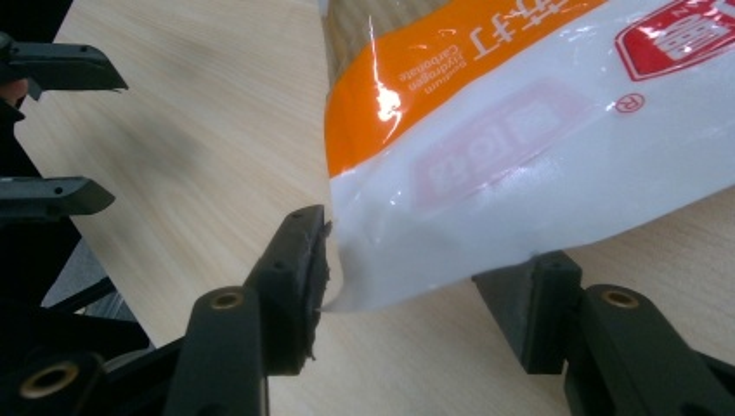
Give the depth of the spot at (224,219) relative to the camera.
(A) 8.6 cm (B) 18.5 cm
B

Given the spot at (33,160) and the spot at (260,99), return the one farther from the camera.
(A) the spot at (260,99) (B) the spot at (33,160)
B

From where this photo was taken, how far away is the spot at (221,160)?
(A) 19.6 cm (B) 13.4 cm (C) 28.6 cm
A

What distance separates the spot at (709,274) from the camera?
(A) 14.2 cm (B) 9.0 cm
B

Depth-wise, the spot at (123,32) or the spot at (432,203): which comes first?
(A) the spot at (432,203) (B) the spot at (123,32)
A

